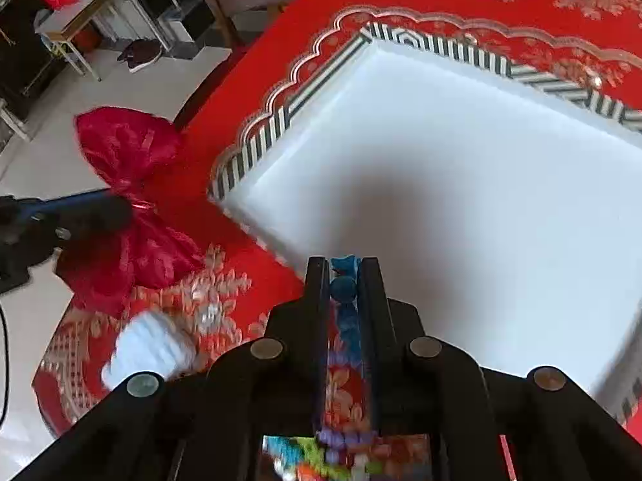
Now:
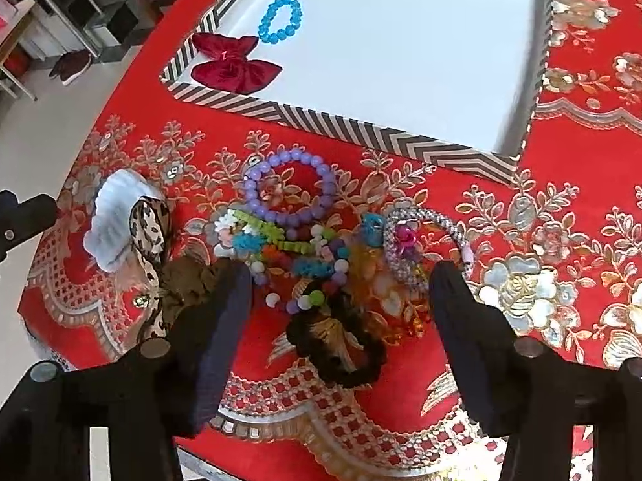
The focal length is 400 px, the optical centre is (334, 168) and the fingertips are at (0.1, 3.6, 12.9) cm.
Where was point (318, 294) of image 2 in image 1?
out of view
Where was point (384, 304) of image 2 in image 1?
out of view
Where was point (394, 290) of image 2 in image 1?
out of view
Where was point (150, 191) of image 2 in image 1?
[178, 348]
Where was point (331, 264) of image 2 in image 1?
out of view
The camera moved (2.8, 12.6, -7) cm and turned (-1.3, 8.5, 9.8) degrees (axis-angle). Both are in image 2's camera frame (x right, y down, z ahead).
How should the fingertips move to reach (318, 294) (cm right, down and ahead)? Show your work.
In image 1: out of view, so can't triangulate
Depth by eye ≈ 23.4 cm
Right of the camera ≈ -1.0 cm
Down from the camera ≈ 7.6 cm
Offset = (right, down, depth) - fingertips = (-1.0, 7.6, 23.4) - (0.1, 3.6, 12.9) = (-1.1, 4.0, 10.5) cm
If I closed now, would that point be between the fingertips? no
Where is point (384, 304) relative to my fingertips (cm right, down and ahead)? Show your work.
In image 1: out of view, so can't triangulate
Depth by eye ≈ 23.8 cm
Right of the camera ≈ 3.1 cm
Down from the camera ≈ 8.5 cm
Offset = (right, down, depth) - fingertips = (3.1, 8.5, 23.8) - (0.1, 3.6, 12.9) = (3.0, 4.9, 10.9) cm
If I closed now, would that point be between the fingertips? no
